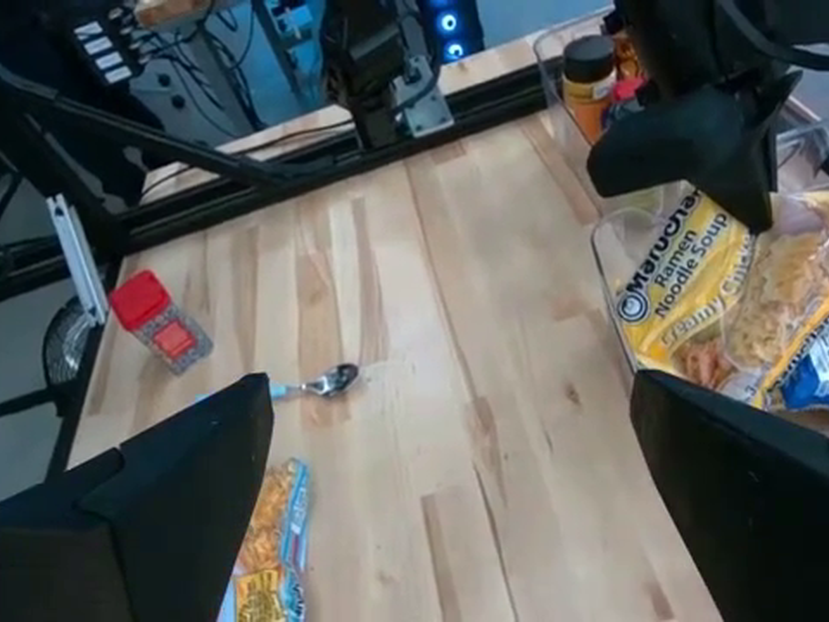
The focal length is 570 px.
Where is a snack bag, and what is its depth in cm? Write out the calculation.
Pixel: (733, 292)
Edges: (685, 200), (828, 319)
Apparent size = √((828 - 685)² + (319 - 200)²) = 186 px
Physical size ≈ 10.1 cm
Distance from the camera = focal length · physical size / apparent size = 570 · 10.1 / 186 = 31.0 cm
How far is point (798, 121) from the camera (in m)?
0.50
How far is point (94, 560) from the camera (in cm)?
5.6
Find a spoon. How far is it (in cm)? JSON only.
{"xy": [334, 382], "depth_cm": 47.9}
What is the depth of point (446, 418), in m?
0.43
